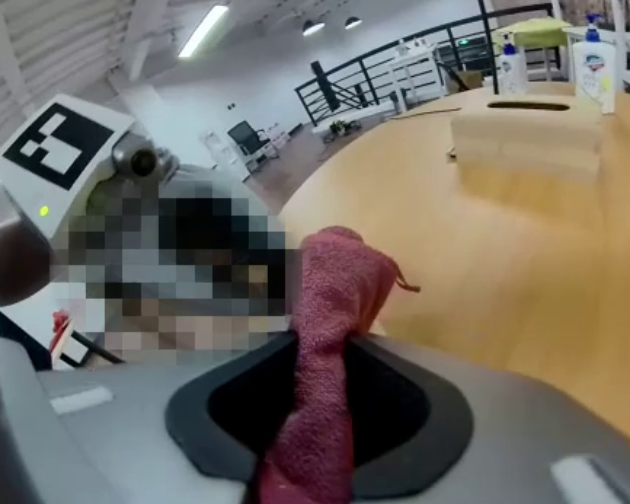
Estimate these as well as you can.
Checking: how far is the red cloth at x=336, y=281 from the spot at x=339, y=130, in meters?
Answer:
3.563 m
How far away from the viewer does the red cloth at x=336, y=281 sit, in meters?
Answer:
0.108 m
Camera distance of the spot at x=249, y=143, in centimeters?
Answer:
379.8 cm
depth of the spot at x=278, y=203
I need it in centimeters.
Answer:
248.4 cm
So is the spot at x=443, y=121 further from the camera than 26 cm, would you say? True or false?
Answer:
true
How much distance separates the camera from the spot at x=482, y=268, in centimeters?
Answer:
20.2 cm
